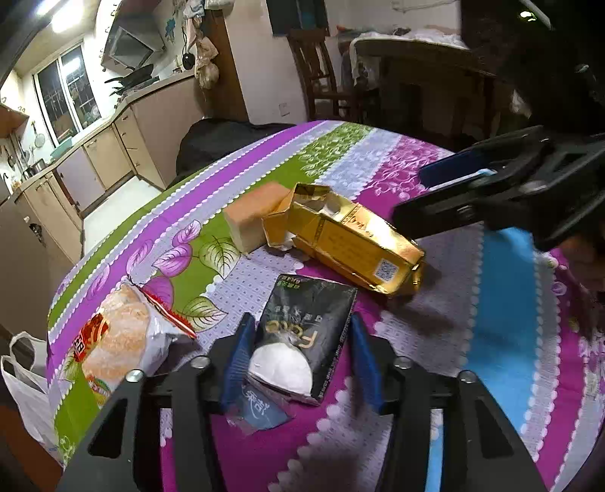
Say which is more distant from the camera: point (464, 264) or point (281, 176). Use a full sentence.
In this photo, of point (464, 264) and point (281, 176), the more distant one is point (281, 176).

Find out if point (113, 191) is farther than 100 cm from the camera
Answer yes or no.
Yes

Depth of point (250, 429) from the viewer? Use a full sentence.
Point (250, 429) appears at a camera distance of 9.5 cm.

